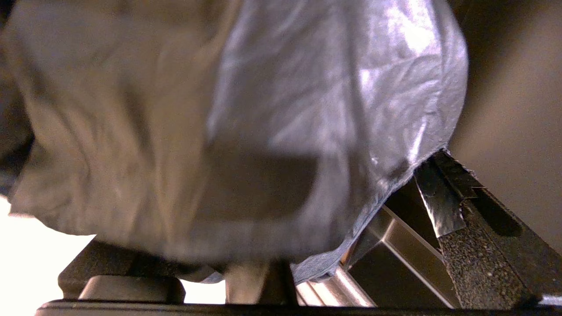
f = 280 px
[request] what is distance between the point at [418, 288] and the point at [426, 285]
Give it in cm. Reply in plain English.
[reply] They're about 2.0 cm apart.
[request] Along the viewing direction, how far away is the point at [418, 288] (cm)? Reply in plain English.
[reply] I'd say 67.6 cm.
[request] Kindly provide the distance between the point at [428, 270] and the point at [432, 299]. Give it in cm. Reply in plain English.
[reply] That's roughly 6.2 cm.
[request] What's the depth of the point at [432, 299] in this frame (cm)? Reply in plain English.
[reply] It's roughly 65.4 cm from the lens.
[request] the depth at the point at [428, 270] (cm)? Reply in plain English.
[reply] The point at [428, 270] sits about 67.4 cm away.
